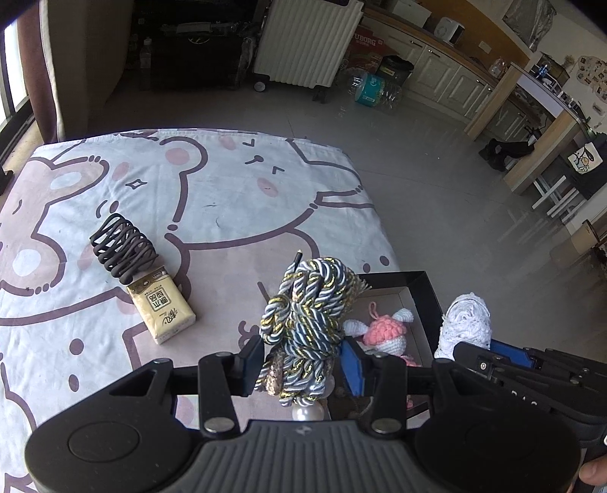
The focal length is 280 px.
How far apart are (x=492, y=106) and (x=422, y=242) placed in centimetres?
162.6

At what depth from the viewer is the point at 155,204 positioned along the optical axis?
0.38 metres

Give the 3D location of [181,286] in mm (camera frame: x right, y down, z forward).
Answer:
(-150, 12, 331)

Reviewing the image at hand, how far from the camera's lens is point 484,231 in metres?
0.99

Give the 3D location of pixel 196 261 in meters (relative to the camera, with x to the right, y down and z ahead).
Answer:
(-0.139, -0.021, 0.354)

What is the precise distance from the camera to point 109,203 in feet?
1.16

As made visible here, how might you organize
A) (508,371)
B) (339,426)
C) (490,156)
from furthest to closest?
(490,156), (508,371), (339,426)

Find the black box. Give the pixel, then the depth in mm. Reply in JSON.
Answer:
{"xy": [427, 300], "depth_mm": 374}

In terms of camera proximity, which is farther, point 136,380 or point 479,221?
point 479,221

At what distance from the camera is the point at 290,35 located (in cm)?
80.5

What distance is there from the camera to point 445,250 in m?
0.82

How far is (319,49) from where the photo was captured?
2.857ft

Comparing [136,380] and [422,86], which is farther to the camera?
[422,86]

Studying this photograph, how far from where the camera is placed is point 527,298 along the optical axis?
889mm

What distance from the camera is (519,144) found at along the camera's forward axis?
1.28m

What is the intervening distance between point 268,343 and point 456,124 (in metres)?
2.31

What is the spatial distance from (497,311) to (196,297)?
2.953ft

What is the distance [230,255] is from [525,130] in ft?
10.17
